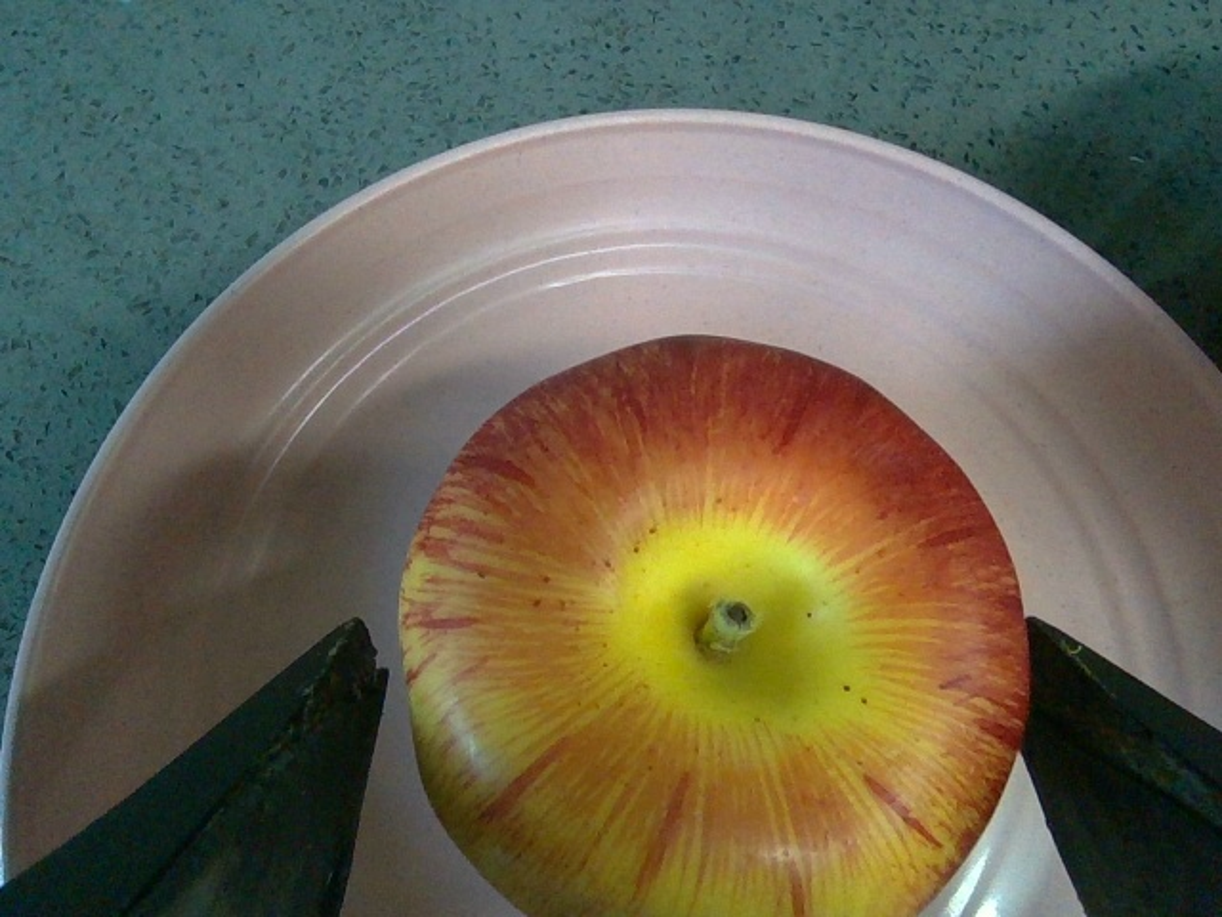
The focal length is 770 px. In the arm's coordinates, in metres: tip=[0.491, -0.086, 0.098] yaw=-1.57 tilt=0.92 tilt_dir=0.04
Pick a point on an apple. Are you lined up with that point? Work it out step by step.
Apple: at (716, 633)
Going straight down, the gripper lands at: (677, 630)
Gap right in the image ≈ 0.003 m
Gap up in the image ≈ -0.005 m
Image right, in the arm's axes = (cos(yaw), sin(yaw)) = (cos(-1.57), sin(-1.57)) = (0.001, -1.000)
Image up, in the arm's axes = (-sin(yaw), cos(yaw)) = (1.000, 0.001)
Move = gap right * image right + gap up * image up = 0.003 * (0.001, -1.000) + (-0.005) * (1.000, 0.001) = (-0.005, -0.003) m
Goal = tip + move = (0.491, -0.086) + (-0.005, -0.003) = (0.486, -0.089) m
Distance to move = sqrt((-0.005)^2 + (-0.003)^2) = 0.006 m
Lined up (within 0.02 m)? 0.006 < 0.02, so yes
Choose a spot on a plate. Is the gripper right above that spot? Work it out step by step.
Plate: at (287, 438)
Going straight down, the gripper lands at: (677, 630)
Gap right in the image ≈ -0.069 m
Gap up in the image ≈ 0.039 m
Image right, in the arm's axes = (cos(yaw), sin(yaw)) = (cos(-1.57), sin(-1.57)) = (0.001, -1.000)
Image up, in the arm's axes = (-sin(yaw), cos(yaw)) = (1.000, 0.001)
Move = gap right * image right + gap up * image up = -0.069 * (0.001, -1.000) + 0.039 * (1.000, 0.001) = (0.039, 0.069) m
Goal = tip + move = (0.491, -0.086) + (0.039, 0.069) = (0.530, -0.017) m
Distance to move = sqrt(0.039^2 + 0.069^2) = 0.079 m
Lined up (within 0.02 m)? 0.079 >= 0.02, so no
